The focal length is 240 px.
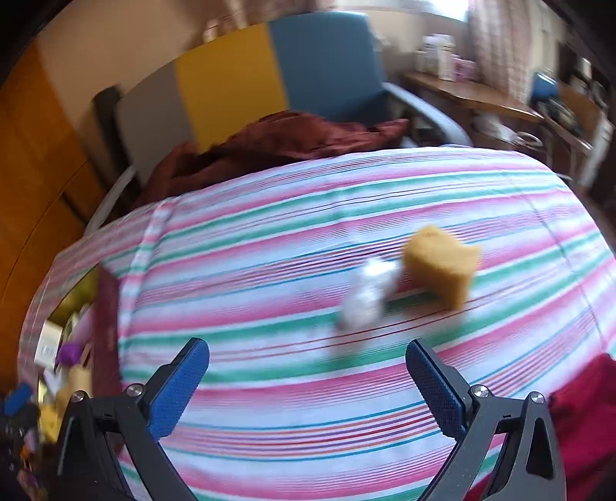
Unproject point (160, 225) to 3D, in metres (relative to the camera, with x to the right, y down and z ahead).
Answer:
(-0.282, -0.086, 0.391)

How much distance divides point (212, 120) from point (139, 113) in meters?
0.36

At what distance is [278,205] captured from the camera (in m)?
0.33

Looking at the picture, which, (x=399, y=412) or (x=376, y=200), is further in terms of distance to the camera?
(x=376, y=200)

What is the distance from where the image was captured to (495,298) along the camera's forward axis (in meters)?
0.19

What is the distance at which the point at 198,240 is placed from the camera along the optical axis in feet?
1.07

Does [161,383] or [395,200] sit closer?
[161,383]

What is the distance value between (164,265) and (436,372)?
35.9 centimetres

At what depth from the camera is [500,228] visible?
23.9cm

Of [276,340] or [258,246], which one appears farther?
[258,246]

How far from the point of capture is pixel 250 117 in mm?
729

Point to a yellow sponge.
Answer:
(442, 266)

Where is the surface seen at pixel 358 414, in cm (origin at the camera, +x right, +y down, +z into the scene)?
(4.3, 11.9, 16.7)

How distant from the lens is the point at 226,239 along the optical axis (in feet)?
1.03

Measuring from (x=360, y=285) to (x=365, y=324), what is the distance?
0.04 metres

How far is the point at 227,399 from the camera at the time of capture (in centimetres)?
19.2

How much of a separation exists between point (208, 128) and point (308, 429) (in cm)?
96.9

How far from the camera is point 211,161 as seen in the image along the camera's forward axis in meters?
0.49
